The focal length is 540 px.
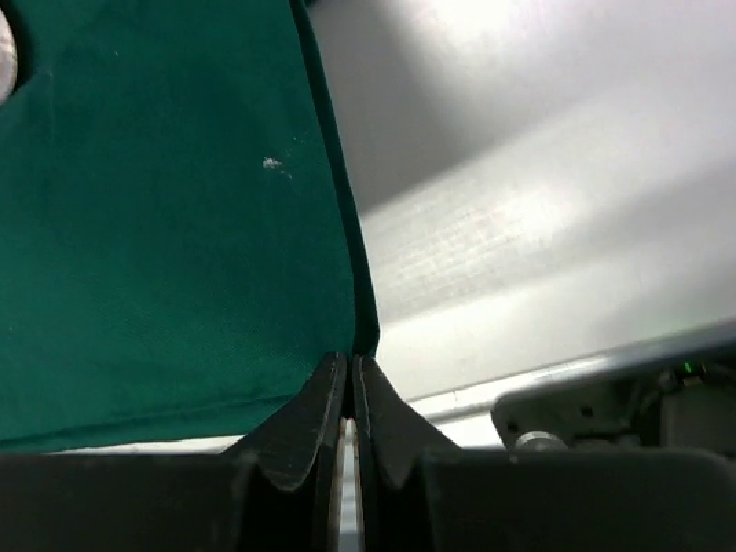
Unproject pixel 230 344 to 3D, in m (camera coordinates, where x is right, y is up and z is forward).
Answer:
(-0.081, -0.041, 0.317)

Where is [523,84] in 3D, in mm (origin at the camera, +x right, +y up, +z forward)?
(66, 81, 234)

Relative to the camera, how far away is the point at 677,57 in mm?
212

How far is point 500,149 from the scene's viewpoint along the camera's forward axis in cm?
24.8

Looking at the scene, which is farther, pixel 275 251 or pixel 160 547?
pixel 275 251

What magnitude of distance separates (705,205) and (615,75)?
0.217ft

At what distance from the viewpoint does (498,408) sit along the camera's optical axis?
289 mm

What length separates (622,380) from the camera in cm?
25.9

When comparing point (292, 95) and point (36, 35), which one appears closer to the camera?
point (292, 95)

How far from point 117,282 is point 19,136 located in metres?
0.11

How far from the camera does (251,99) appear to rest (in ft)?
0.87

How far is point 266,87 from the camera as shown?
26.0 cm

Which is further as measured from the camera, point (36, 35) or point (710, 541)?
point (36, 35)

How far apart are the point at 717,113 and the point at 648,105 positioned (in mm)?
25

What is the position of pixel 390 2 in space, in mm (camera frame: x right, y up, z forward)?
(10, 120, 239)

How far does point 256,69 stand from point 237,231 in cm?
8.4

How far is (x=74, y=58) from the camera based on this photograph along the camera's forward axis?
301mm

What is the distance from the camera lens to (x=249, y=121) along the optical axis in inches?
10.60

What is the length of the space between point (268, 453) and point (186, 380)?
281 mm

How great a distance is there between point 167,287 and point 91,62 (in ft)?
0.43

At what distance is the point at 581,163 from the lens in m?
0.24

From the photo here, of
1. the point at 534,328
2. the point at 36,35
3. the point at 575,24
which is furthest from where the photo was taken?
the point at 36,35

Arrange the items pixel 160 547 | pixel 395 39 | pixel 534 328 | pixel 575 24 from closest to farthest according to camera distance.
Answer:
pixel 160 547 < pixel 575 24 < pixel 395 39 < pixel 534 328
